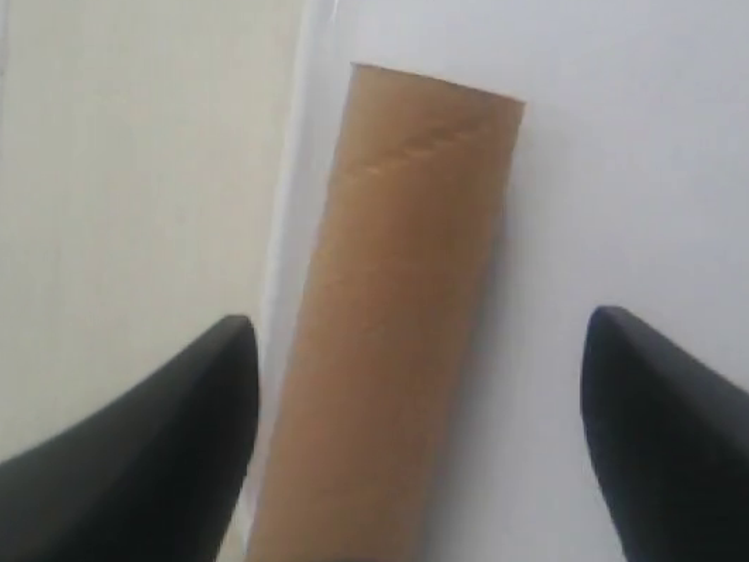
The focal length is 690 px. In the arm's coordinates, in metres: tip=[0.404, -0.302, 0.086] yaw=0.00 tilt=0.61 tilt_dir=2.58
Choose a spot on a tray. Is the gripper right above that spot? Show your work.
Tray: at (650, 113)
Spot straight below the gripper: (597, 300)
Gap right in the image ≈ 0.014 m
Gap up in the image ≈ 0.054 m
Image right, in the arm's axes = (cos(yaw), sin(yaw)) = (cos(0.00), sin(0.00)) = (1.000, 0.000)
Image up, in the arm's axes = (-sin(yaw), cos(yaw)) = (0.000, 1.000)
Move = gap right × image right + gap up × image up = 0.014 × (1.000, 0.000) + 0.054 × (0.000, 1.000) = (0.014, 0.054) m
New position = tip + move = (0.404, -0.302) + (0.014, 0.054) = (0.418, -0.248) m
Length of the move = √(0.014² + 0.054²) = 0.056 m
Lined up (within 0.02 m)? 0.056 ≥ 0.02, so no
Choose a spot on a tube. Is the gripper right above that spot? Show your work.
Tube: at (394, 322)
Spot straight below the gripper: (597, 300)
Gap right in the image ≈ -0.029 m
Gap up in the image ≈ 0.003 m
Image right, in the arm's axes = (cos(yaw), sin(yaw)) = (cos(0.00), sin(0.00)) = (1.000, 0.000)
Image up, in the arm's axes = (-sin(yaw), cos(yaw)) = (0.000, 1.000)
Move = gap right × image right + gap up × image up = -0.029 × (1.000, 0.000) + 0.003 × (0.000, 1.000) = (-0.029, 0.003) m
New position = tip + move = (0.404, -0.302) + (-0.029, 0.003) = (0.375, -0.299) m
Length of the move = √((-0.029)² + 0.003²) = 0.029 m
Lined up (within 0.02 m)? 0.029 ≥ 0.02, so no
